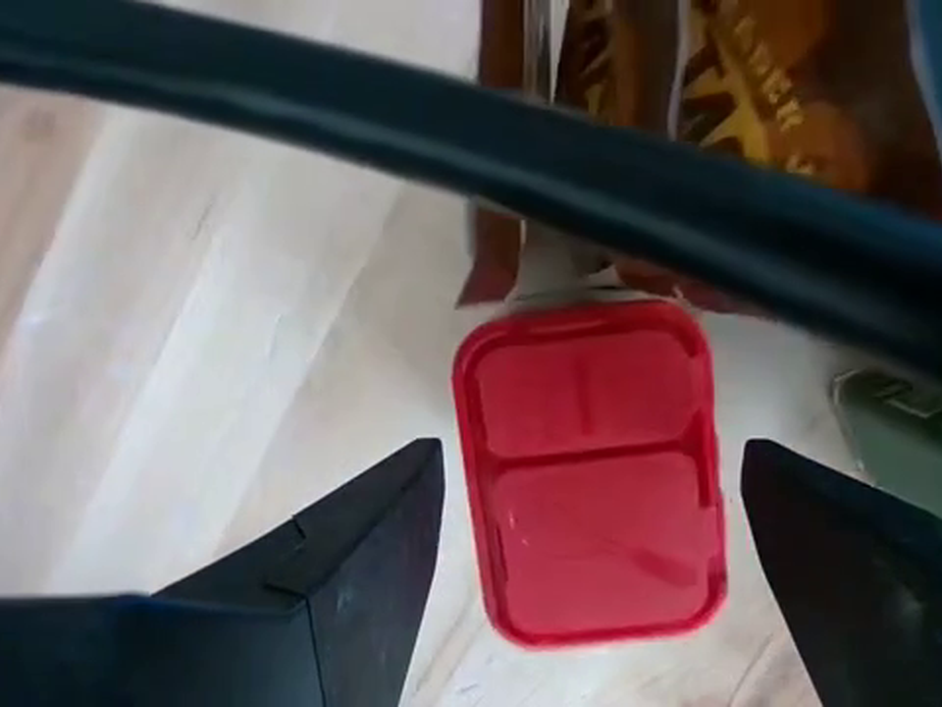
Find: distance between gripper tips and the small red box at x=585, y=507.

~1.3 centimeters

